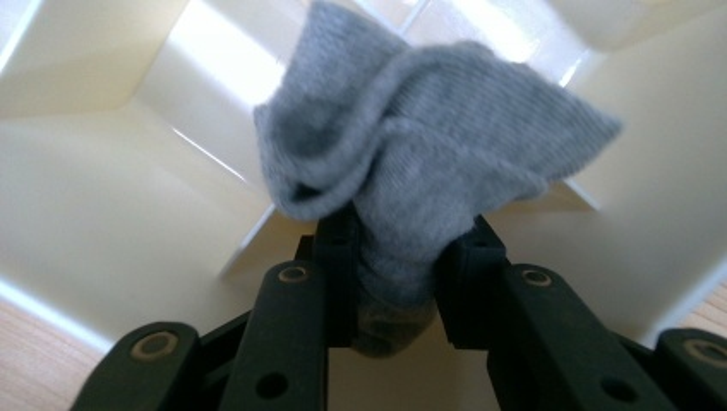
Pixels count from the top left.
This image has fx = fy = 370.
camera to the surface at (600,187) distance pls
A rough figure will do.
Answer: About 3 in
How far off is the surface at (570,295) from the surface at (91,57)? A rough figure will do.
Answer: About 5 in
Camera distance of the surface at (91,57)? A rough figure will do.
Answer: About 4 in
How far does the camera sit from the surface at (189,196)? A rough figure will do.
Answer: About 4 in
